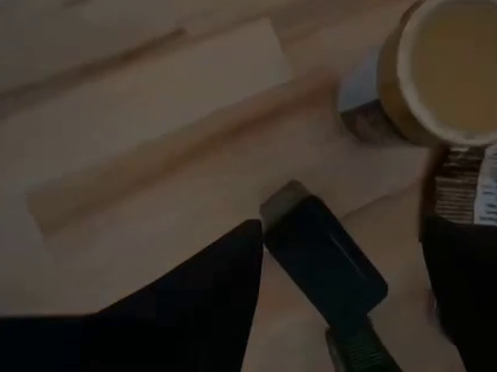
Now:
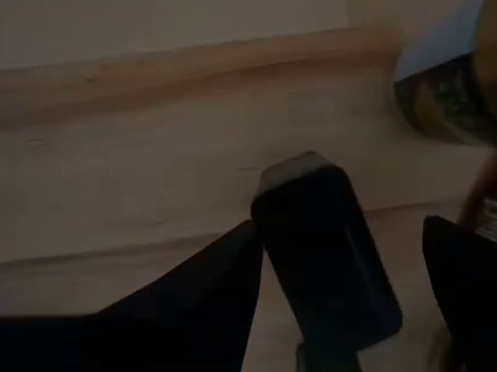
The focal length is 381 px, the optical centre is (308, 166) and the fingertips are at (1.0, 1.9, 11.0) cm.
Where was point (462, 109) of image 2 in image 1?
[387, 130]
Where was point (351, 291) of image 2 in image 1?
[344, 275]
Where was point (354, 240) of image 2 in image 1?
[336, 241]
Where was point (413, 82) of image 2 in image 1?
[351, 114]
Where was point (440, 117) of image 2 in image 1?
[377, 135]
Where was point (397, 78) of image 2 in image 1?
[341, 110]
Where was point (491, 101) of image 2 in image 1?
[399, 127]
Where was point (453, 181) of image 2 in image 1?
[405, 173]
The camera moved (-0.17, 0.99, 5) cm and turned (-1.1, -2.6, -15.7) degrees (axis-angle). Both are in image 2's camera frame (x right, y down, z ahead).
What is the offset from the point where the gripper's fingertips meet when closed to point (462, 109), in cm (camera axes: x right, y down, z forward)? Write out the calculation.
Same point in image 1: (387, 130)
Lens distortion: small
With the camera's turn undone = (387, 130) rotated by (1.1, 2.6, 15.7) degrees = (413, 148)
Shift in x = 413 - 462 = -49 px
Pixels from centre = 413 - 308 = 105 px
Depth = (focal length · move right - pixels from centre · move ahead) / shift = (381 · (-0.17) - 105 · 5) / (-49) = (-64.77 - 525) / (-49) = -589.77 / (-49) = 12.0 cm
Right of the camera = (x - centre x) · depth / focal length = (462 - 308) · 12.0 / 381 = 4.9 cm
Down from the camera = (y - centre y) · depth / focal length = (109 - 166) · 12.0 / 381 = -1.8 cm
From the fingertips = (right, down, depth) - fingertips = (4.9, -1.8, 12.0) - (1.0, 1.9, 11.0) = (3.9, -3.7, 1.0) cm
Would the fingertips close on that exact spot? no
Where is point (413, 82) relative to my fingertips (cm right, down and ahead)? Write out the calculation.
Same point in image 1: (351, 114)
Lens distortion: small
With the camera's turn undone = (351, 114) rotated by (1.1, 2.6, 15.7) degrees = (382, 122)
Shift in y = 122 - 82 = 40 px
Pixels from centre = 122 - 166 = -44 px
Depth = (focal length · move down - pixels from centre · move ahead) / shift = (381 · 0.99 - (-44) · 5) / 40 = (377.19 - (-220)) / 40 = 597.19 / 40 = 14.9 cm
Right of the camera = (x - centre x) · depth / focal length = (413 - 308) · 14.9 / 381 = 4.1 cm
Down from the camera = (y - centre y) · depth / focal length = (82 - 166) · 14.9 / 381 = -3.3 cm
From the fingertips = (right, down, depth) - fingertips = (4.1, -3.3, 14.9) - (1.0, 1.9, 11.0) = (3.1, -5.2, 3.9) cm
Would the fingertips close on that exact spot? no
